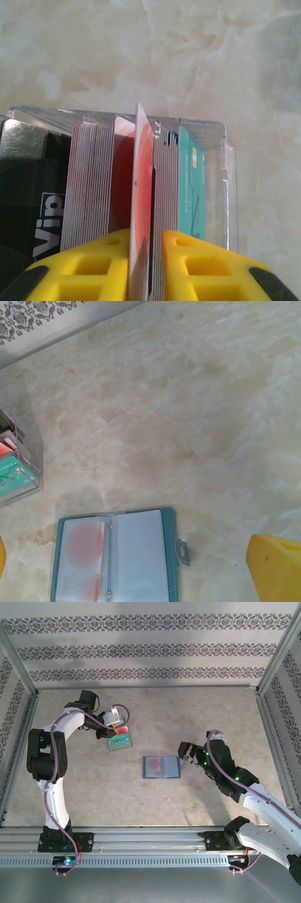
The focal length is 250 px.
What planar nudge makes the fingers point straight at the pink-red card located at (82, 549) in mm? left: 52; down: 161
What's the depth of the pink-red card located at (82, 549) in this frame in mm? 297
